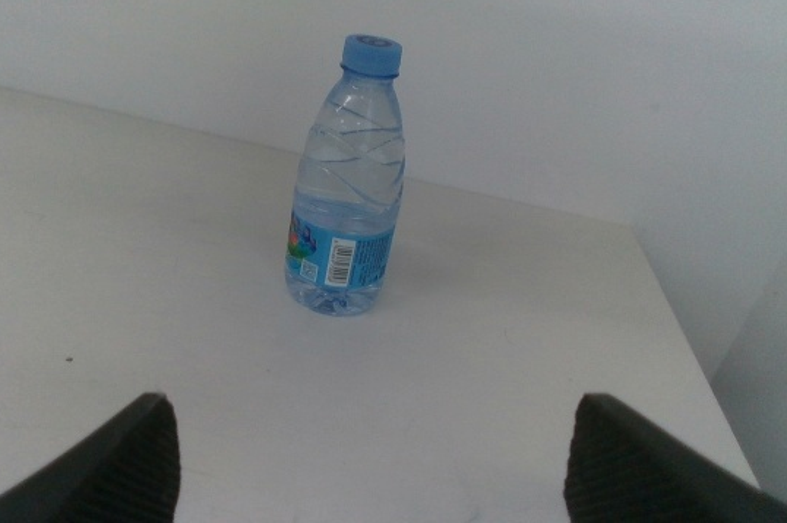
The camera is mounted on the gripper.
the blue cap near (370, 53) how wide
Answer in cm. approximately 3.0 centimeters
